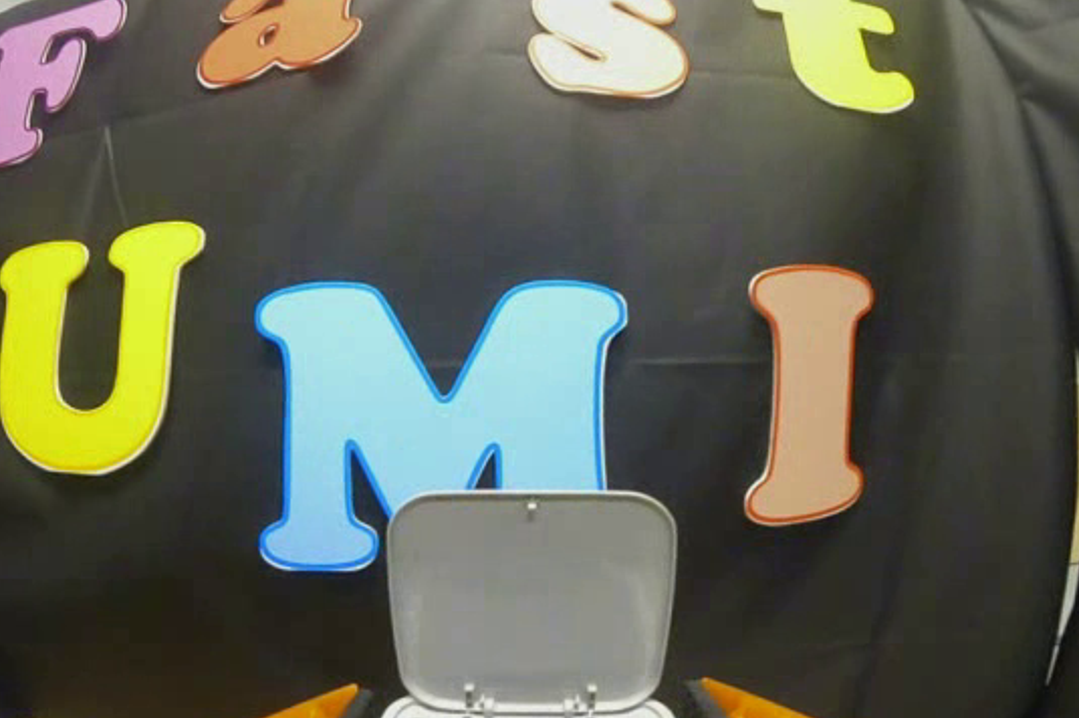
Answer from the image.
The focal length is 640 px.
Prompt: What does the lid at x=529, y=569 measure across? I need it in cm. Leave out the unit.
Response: 18.6

